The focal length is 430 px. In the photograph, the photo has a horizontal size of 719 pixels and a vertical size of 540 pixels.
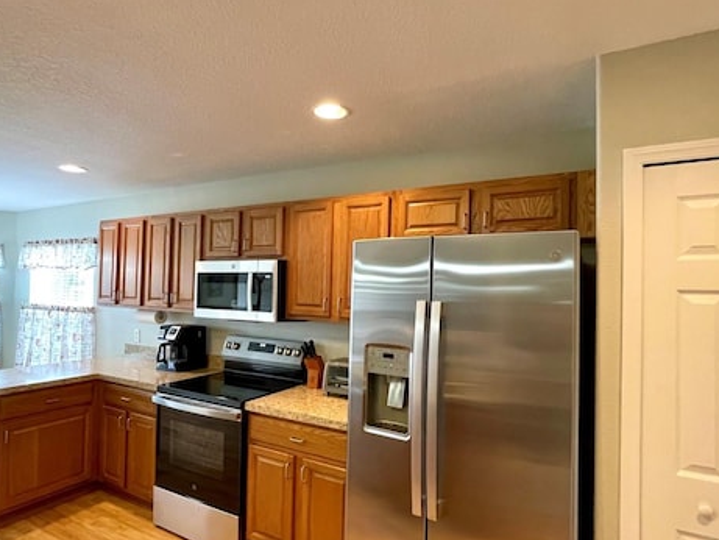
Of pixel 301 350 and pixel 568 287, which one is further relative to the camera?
pixel 301 350

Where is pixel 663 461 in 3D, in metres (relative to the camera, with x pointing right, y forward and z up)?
(0.98, 1.36, -0.62)

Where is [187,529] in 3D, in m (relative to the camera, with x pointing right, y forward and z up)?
(-1.04, 2.59, -1.58)

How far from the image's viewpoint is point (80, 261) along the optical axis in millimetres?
4531

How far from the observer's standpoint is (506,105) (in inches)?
76.7

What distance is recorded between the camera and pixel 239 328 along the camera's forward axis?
11.3 ft

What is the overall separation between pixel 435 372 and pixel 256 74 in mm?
1355

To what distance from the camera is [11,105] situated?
2068mm

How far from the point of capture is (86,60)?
5.38 feet

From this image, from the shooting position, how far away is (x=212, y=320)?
358cm

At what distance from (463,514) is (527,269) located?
961 mm

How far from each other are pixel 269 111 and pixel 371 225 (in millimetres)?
820

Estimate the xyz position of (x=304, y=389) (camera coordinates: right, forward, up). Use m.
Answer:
(-0.35, 2.79, -0.78)

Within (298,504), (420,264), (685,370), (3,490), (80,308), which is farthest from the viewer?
(80,308)

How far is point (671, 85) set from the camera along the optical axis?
142 centimetres

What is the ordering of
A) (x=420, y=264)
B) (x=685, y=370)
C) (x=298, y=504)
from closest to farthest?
(x=685, y=370) → (x=420, y=264) → (x=298, y=504)

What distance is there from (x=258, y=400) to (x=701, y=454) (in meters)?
2.02

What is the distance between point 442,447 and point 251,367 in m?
1.95

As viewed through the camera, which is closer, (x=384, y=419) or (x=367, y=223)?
(x=384, y=419)

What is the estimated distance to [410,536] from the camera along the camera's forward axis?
5.63ft

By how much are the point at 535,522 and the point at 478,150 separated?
1.90m

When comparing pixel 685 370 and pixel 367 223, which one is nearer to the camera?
pixel 685 370

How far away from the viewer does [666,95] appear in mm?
1420
